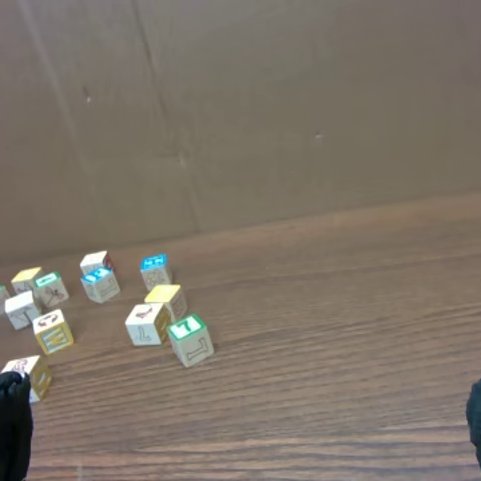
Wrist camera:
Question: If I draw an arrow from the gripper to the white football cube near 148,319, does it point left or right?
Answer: left

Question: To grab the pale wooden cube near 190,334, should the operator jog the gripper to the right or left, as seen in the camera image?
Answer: left

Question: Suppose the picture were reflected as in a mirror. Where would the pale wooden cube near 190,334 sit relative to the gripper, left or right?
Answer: right

